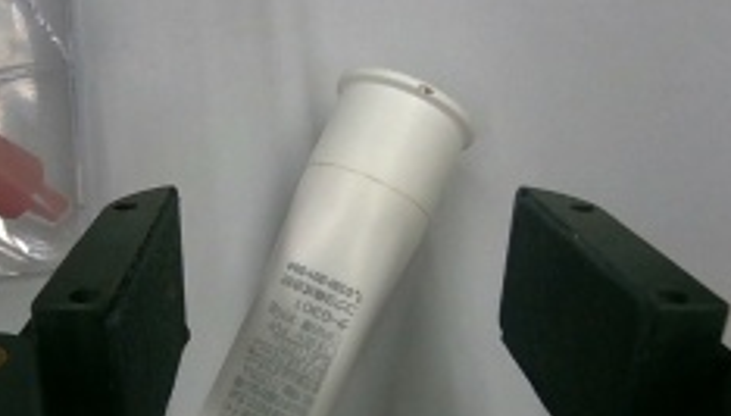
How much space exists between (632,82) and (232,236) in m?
0.088

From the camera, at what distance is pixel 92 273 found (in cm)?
7.4

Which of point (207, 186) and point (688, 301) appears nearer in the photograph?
point (688, 301)

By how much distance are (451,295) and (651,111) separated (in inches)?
2.22

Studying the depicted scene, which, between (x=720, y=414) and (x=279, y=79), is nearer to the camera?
(x=720, y=414)

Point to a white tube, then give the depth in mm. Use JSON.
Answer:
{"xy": [323, 317], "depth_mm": 110}

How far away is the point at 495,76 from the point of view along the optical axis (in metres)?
0.147

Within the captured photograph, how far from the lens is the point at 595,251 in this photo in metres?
0.084

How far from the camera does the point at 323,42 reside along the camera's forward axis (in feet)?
0.480

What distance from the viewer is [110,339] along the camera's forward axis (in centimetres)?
6.7

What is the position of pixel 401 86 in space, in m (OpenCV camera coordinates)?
(0.006, -0.020, 0.117)

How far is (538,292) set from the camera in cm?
9.5

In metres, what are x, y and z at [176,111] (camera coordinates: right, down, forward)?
(-0.040, -0.020, 0.140)

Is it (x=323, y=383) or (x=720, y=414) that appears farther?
(x=323, y=383)

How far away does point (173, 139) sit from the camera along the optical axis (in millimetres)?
139

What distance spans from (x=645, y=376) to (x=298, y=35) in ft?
0.330

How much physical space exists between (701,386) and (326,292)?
55 millimetres

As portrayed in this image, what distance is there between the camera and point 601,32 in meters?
0.151
